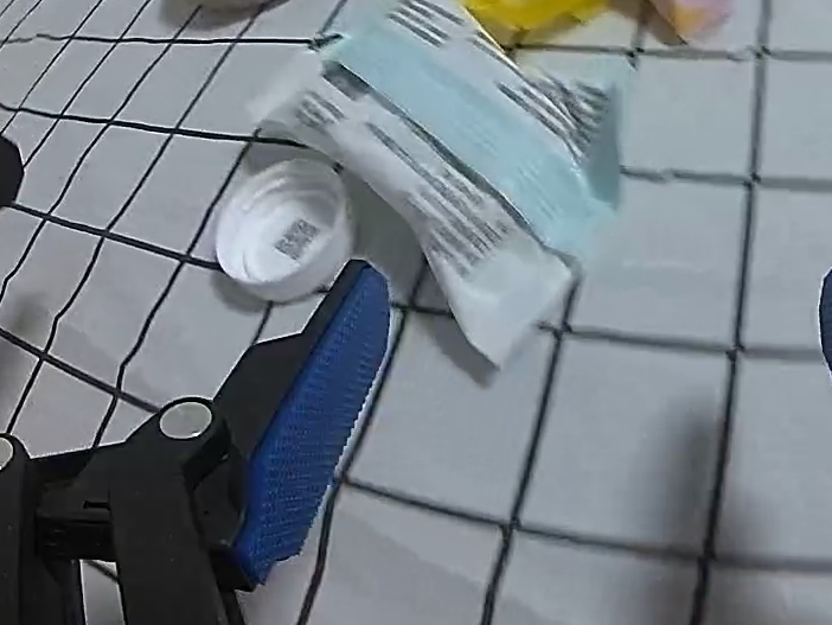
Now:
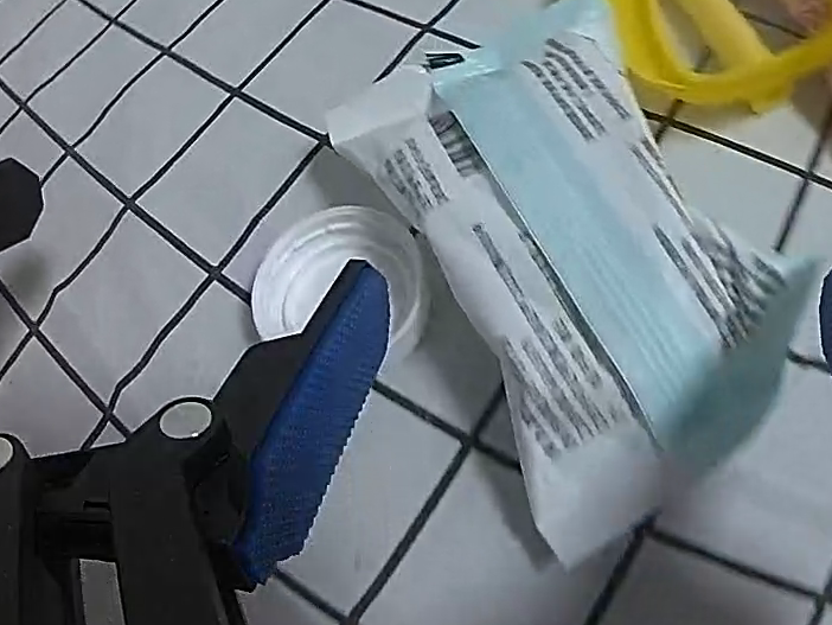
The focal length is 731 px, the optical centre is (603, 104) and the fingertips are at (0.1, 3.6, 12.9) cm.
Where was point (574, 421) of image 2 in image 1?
[472, 239]
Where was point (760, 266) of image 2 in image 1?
[583, 88]
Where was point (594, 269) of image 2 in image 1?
[463, 126]
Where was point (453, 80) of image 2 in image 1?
[336, 48]
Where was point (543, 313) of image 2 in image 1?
[429, 167]
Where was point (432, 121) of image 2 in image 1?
[325, 75]
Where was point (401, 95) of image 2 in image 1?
[300, 71]
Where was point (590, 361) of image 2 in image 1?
[473, 190]
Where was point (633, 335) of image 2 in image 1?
[501, 159]
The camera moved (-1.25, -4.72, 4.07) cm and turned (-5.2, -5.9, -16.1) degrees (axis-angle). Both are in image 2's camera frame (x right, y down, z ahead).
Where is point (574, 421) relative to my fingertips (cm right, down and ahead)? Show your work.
Same point in image 1: (472, 239)
Lens distortion: noticeable, but triangulation still works here
With the camera's turn undone = (472, 239) rotated by (5.2, 5.9, 16.1) degrees = (526, 141)
Parallax in y = 141 - 421 = -280 px
Pixels from centre = 141 - 104 = 37 px
Depth = (focal length * move down - pixels from centre * move ahead) / parallax = (731 * (-4.72) - 37 * 4.07) / (-280) = (-3450.32 - 150.59) / (-280) = -3600.91 / (-280) = 12.9 cm
Right of the camera: about -0.5 cm
Down from the camera: about 6.0 cm
Offset = (right, down, depth) - fingertips = (-0.5, 6.0, 12.9) - (0.1, 3.6, 12.9) = (-0.6, 2.4, 0.0) cm
Between the fingers? no
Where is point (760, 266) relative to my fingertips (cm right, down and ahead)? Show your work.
Same point in image 1: (583, 88)
Lens distortion: small
With the camera's turn undone = (583, 88) rotated by (5.2, 5.9, 16.1) degrees = (672, 28)
Parallax in y = 28 - 266 = -238 px
Pixels from centre = 28 - 104 = -76 px
Depth = (focal length * move down - pixels from centre * move ahead) / parallax = (731 * (-4.72) - (-76) * 4.07) / (-238) = (-3450.32 - (-309.32)) / (-238) = -3141 / (-238) = 13.2 cm
Right of the camera = (x - centre x) * depth / focal length = (760 - 603) * 13.2 / 731 = 2.8 cm
Down from the camera = (y - centre y) * depth / focal length = (266 - 104) * 13.2 / 731 = 2.9 cm
Offset = (right, down, depth) - fingertips = (2.8, 2.9, 13.2) - (0.1, 3.6, 12.9) = (2.7, -0.7, 0.3) cm
Between the fingers? maybe
